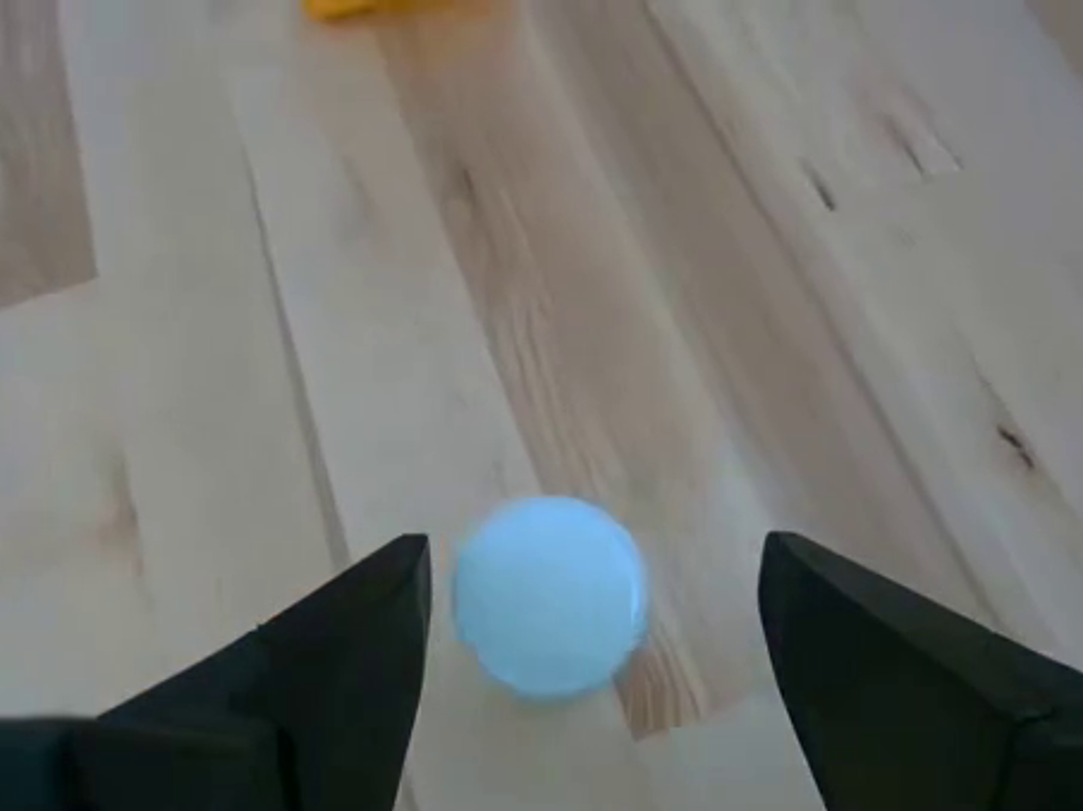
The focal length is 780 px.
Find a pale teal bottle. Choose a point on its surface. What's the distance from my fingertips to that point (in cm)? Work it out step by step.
Where the fingertips would meet: at (601, 565), depth ~ 10.9 cm
Pale teal bottle: at (553, 594), depth ~ 10.4 cm
Forward = object depth - fingertip depth = 10.4 - 10.9 = -0.5 cm
Right of the fingertips ~ -0.7 cm
Down from the fingertips ~ 0.3 cm
Straight-line distance = sqrt(forward**2 + right**2 + down**2) = sqrt((-0.5)**2 + (-0.7)**2 + 0.3**2) = 0.9 cm
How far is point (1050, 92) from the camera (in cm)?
20.6
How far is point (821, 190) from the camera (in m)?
0.198
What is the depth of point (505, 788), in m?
0.151
